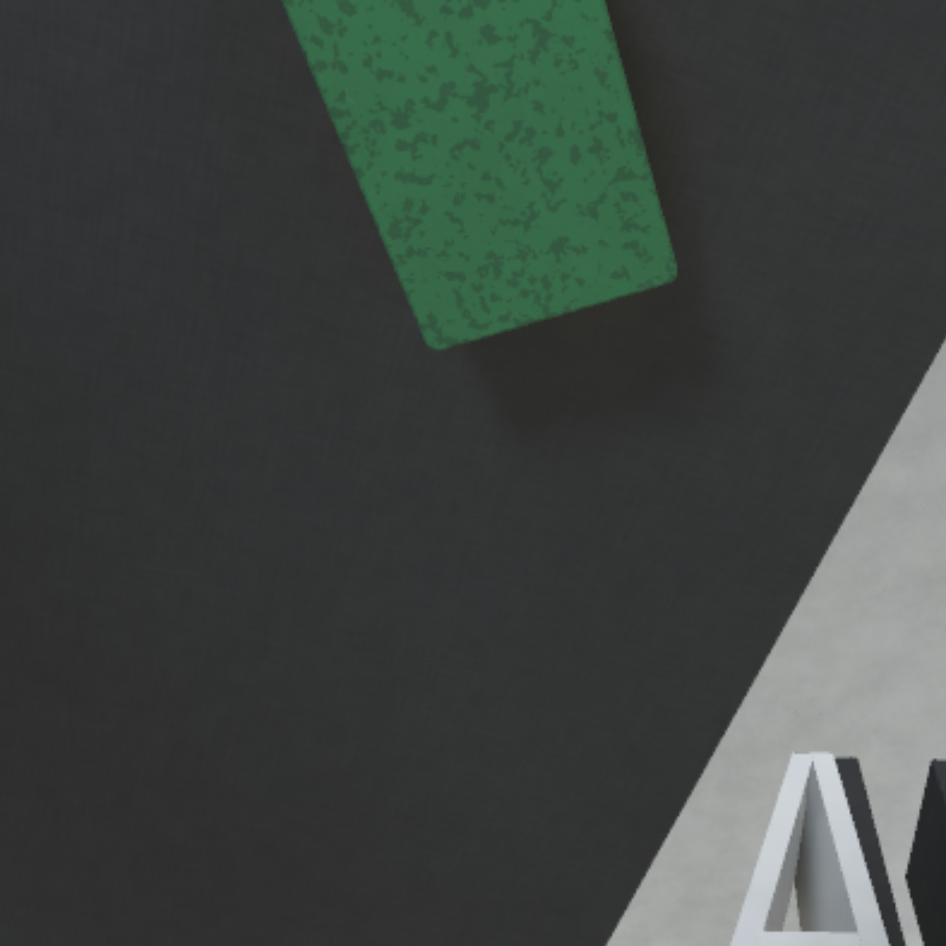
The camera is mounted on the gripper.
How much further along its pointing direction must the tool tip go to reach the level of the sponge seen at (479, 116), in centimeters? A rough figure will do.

21

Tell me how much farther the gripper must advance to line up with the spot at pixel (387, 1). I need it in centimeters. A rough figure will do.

21

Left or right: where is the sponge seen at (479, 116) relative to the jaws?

left

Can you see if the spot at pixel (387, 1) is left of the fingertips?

yep

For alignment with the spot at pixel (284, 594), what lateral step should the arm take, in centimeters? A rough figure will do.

left: 14

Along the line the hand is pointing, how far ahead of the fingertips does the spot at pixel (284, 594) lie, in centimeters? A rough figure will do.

25

